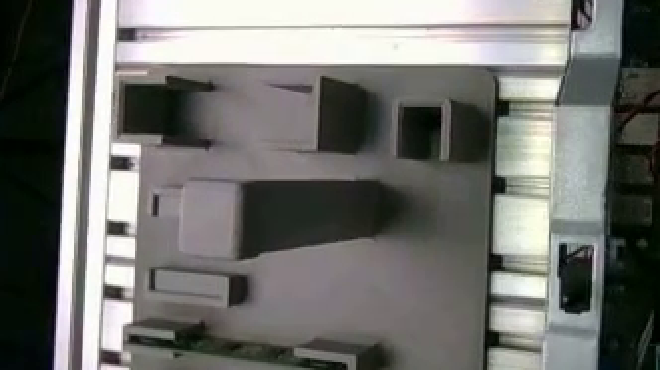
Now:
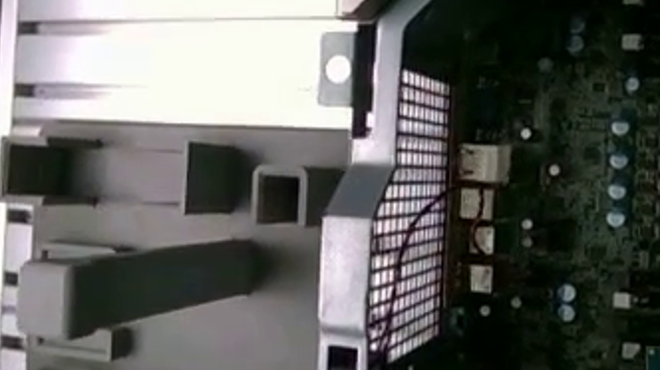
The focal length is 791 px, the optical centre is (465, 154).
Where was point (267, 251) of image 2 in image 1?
[394, 193]
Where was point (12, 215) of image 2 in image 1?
[115, 163]
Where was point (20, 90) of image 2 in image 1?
[122, 34]
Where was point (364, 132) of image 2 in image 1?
[583, 24]
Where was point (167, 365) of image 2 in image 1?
[284, 313]
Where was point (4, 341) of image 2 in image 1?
[108, 291]
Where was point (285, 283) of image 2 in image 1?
[414, 224]
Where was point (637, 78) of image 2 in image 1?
out of view
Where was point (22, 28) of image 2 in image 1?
out of view
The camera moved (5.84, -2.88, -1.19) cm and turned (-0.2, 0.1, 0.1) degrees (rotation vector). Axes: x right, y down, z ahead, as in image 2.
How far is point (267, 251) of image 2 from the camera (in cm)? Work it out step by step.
Same point in image 1: (394, 193)
Lens distortion: small
Without the rotation = (394, 193) rotated by (0.2, -0.1, -0.1) degrees = (393, 190)
Parallax in x = 393 - 267 = 126 px
Pixels from centre = 393 - 465 = -72 px
Depth = (focal length * move right - pixels from centre * move ahead) / parallax = (791 * 5.84 - (-72) * (-1.19)) / 126 = (4619.44 - 85.68) / 126 = 4533.76 / 126 = 36.0 cm
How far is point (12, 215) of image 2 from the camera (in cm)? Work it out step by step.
Same point in image 1: (115, 163)
Lens distortion: small
Without the rotation = (115, 163) rotated by (0.2, -0.1, -0.1) degrees = (113, 161)
Parallax in x = 113 - 12 = 101 px
Pixels from centre = 113 - 465 = -352 px
Depth = (focal length * move right - pixels from centre * move ahead) / parallax = (791 * 5.84 - (-352) * (-1.19)) / 101 = (4619.44 - 418.88) / 101 = 4200.56 / 101 = 41.6 cm
